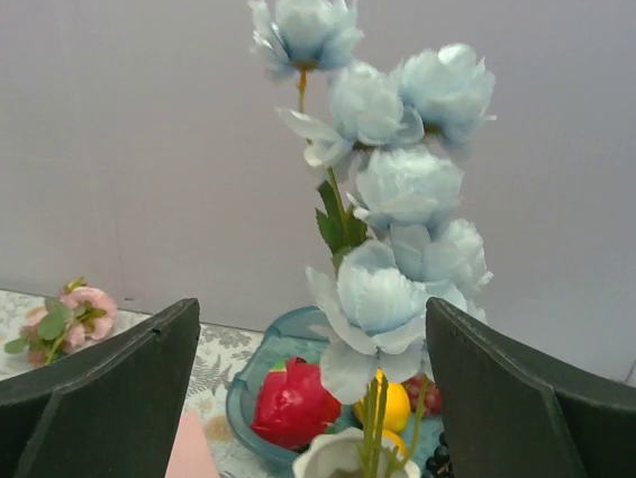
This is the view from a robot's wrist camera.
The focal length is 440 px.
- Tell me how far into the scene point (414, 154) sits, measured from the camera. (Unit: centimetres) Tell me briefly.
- Point (414, 154) sits about 21.7 cm away.
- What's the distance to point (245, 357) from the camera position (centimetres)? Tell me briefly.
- Estimated at 64.1 cm.
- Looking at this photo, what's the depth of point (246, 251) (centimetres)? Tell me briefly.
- Approximately 65.7 cm.
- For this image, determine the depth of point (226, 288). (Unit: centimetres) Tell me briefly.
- Estimated at 69.2 cm.
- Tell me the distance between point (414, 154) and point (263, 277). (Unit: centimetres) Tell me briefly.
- Roughly 48.3 cm in a straight line.
